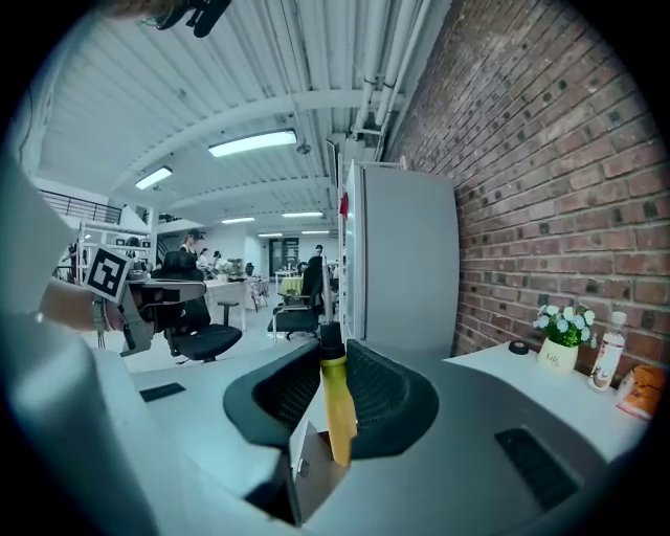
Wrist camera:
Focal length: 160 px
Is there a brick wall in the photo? Yes, a brick wall runs along the right side.
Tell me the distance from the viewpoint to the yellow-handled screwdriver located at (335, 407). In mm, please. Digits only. 97
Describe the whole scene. A gripper holds a yellow and black tool in a bright, open workspace with a white ceiling and long lights. A tall grey cabinet stands by a brick wall, next to a white table with a pot of flowers and a bottle. Office chairs, desks and several people are visible in the background on the left.
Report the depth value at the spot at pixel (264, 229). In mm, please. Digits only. 3939
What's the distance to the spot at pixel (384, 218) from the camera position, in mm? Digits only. 672
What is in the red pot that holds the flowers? The flower pot is pale cream, not red.
